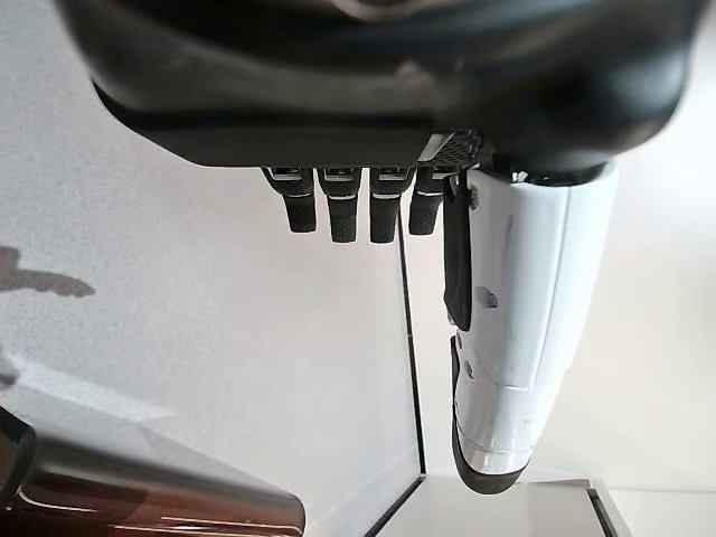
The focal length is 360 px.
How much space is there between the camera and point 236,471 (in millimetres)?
736

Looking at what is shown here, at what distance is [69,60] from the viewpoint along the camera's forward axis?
22.24 inches
